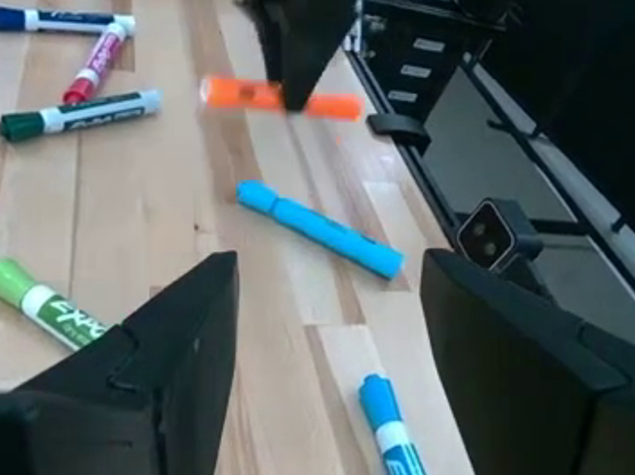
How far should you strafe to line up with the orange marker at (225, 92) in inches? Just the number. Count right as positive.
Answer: -1.9
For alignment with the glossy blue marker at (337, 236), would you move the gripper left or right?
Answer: right
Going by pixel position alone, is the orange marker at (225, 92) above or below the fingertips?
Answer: above
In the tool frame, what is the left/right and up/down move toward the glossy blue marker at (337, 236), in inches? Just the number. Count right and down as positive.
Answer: 1.0, 4.5
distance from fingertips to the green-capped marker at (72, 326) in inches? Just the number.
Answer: 8.5
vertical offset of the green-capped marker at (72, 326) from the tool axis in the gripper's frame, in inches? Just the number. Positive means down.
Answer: 4.3
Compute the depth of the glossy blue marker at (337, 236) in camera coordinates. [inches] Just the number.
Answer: 15.5
